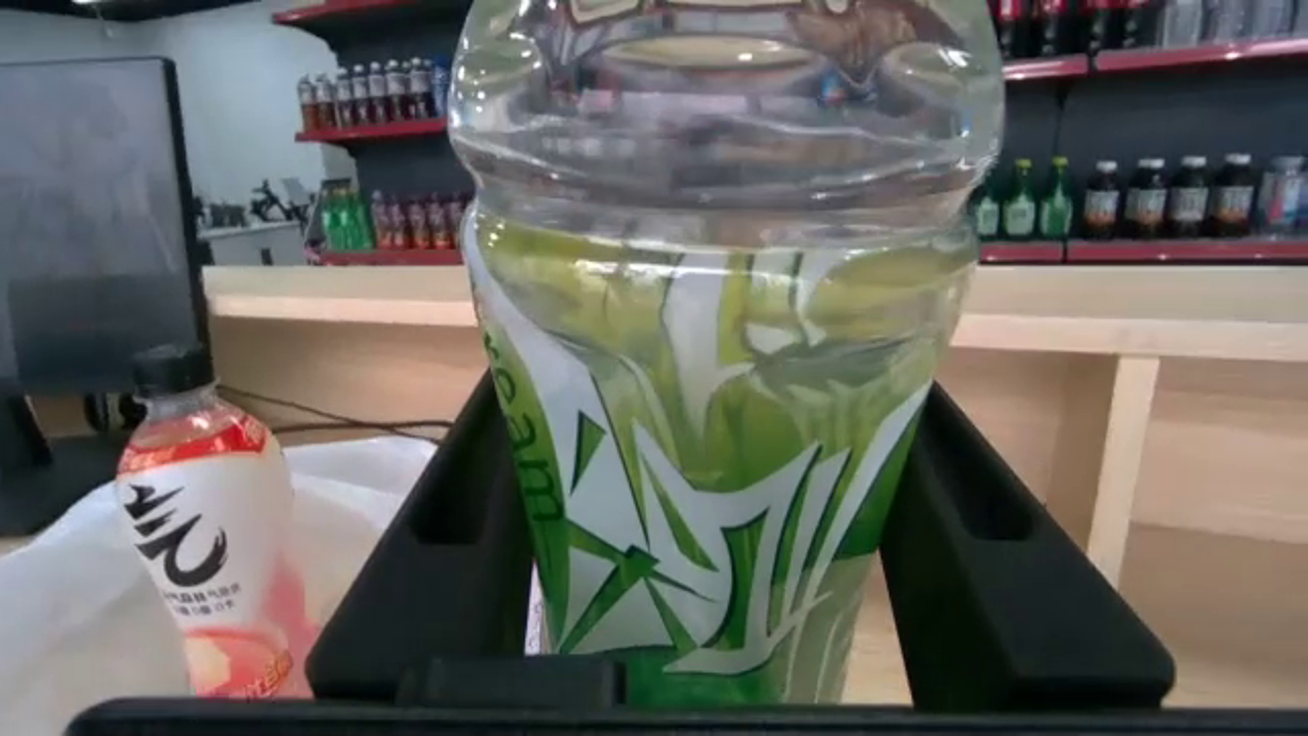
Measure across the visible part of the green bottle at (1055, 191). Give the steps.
Real size ≈ 19.7 cm
Edges: (1055, 158), (1055, 238)
Size in the image = 238 - 158 = 80 px
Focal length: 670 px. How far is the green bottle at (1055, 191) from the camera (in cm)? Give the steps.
Distance = focal length · real size / size in the image = 670 · 19.7 / 80 = 165.0 cm
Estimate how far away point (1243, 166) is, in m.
1.470
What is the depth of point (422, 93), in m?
2.041
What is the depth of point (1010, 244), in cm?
168.2
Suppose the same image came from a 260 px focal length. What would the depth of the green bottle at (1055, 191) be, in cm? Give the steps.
Distance = focal length · real size / size in the image = 260 · 19.7 / 80 = 64.0 cm
